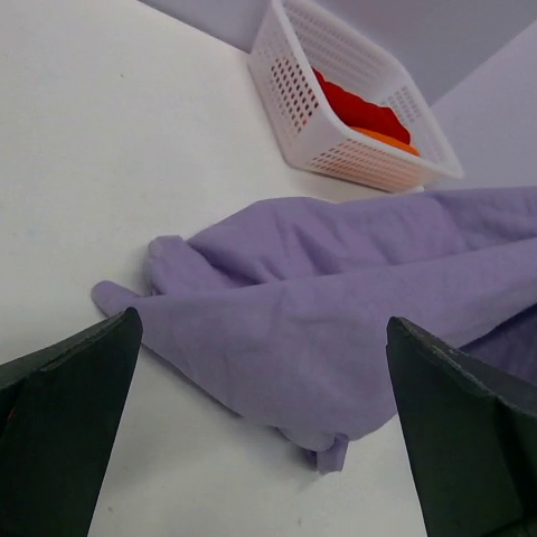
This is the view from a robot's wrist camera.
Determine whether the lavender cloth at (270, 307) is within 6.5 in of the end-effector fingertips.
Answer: yes
